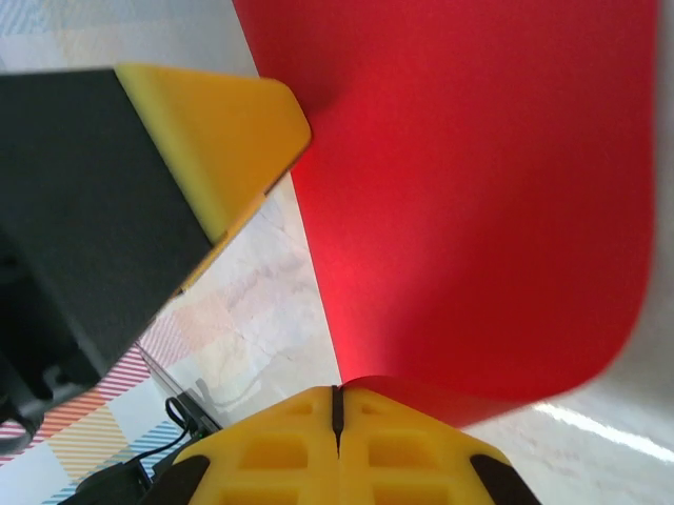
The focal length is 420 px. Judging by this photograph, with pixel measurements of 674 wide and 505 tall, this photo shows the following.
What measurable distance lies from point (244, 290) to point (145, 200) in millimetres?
136

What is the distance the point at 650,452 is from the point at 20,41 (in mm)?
493

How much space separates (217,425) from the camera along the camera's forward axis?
43.1 centimetres

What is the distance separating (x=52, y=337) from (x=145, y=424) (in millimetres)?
704

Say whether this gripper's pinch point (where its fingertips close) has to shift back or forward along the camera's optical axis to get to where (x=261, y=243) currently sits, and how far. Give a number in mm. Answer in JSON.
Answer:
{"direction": "forward", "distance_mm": 78}

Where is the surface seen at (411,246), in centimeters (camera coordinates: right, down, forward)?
(2.0, -0.2, 10.3)

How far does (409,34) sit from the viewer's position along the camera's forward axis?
0.267 ft

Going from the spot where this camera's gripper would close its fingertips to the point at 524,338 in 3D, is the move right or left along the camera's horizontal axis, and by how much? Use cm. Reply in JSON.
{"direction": "right", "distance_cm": 4.0}

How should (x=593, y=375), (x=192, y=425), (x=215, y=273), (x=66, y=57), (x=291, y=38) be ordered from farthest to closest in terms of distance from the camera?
(x=192, y=425) → (x=66, y=57) → (x=215, y=273) → (x=291, y=38) → (x=593, y=375)

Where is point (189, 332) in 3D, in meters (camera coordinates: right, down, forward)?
(-0.119, 0.066, 0.345)

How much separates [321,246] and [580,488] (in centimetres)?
9.3

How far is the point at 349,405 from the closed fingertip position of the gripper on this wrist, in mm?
15

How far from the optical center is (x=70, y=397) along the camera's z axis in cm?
8.7

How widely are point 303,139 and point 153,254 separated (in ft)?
0.15

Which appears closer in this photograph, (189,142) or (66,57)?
(189,142)

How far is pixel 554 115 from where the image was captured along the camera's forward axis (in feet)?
0.22

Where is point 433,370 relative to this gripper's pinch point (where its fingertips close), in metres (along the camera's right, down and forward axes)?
(0.027, -0.003, 0.022)

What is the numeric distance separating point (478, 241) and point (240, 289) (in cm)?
14.8

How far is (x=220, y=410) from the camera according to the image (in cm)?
38.2

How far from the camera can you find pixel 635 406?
7.9cm

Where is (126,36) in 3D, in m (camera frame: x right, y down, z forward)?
(-0.094, -0.099, 0.187)

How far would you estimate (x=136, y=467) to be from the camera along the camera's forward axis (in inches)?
15.18

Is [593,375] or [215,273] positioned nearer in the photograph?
[593,375]

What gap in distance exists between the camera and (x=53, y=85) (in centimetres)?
6.9

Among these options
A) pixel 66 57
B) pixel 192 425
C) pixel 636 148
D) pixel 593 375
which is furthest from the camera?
pixel 192 425

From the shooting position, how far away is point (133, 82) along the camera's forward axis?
0.233 ft

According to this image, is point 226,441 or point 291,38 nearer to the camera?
point 226,441
